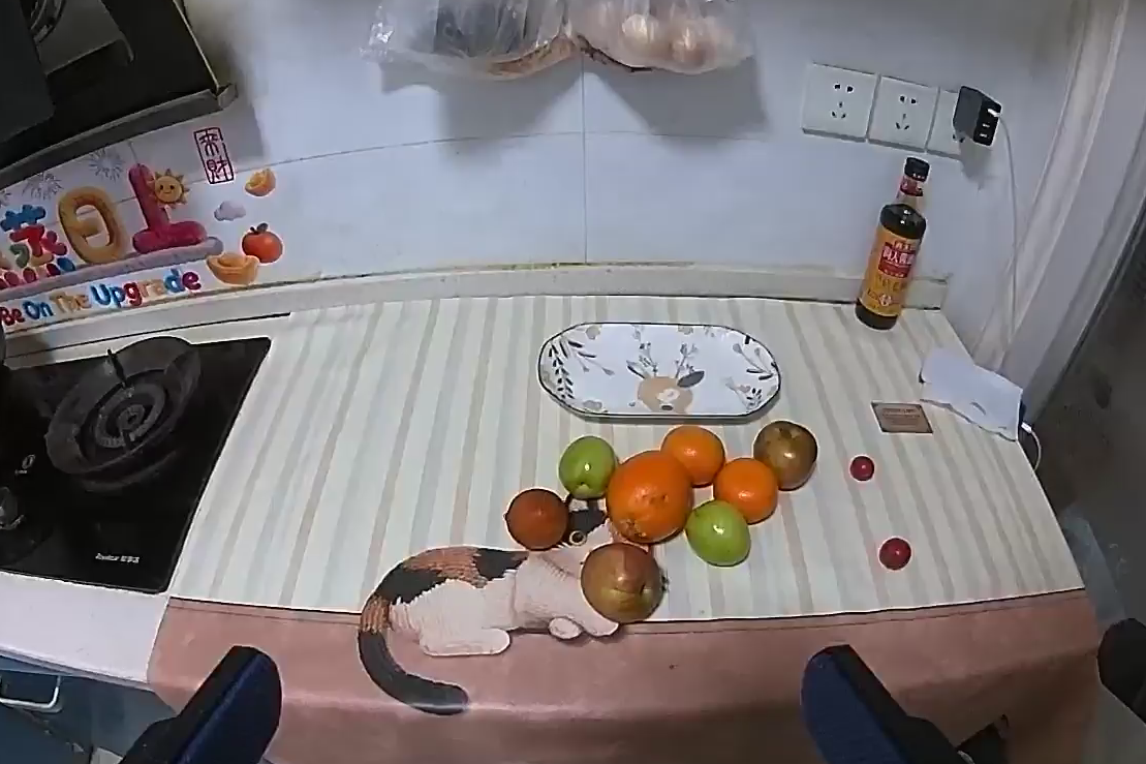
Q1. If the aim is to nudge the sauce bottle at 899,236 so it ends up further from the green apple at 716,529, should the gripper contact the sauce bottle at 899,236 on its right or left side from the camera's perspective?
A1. Left

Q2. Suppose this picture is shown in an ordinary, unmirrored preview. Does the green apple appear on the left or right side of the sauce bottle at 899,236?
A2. Left

